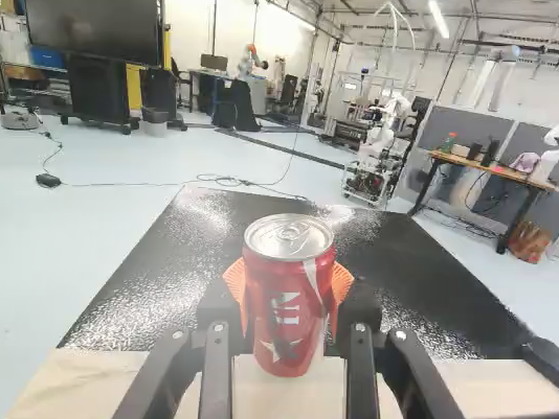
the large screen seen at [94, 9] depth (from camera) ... 3.04m
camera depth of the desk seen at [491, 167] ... 2.39m
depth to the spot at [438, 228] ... 2.62m
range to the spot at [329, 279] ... 0.15m
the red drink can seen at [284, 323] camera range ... 0.16m
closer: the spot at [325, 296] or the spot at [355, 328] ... the spot at [355, 328]
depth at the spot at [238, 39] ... 6.92m
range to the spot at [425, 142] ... 2.98m
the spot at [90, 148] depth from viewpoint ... 3.01m
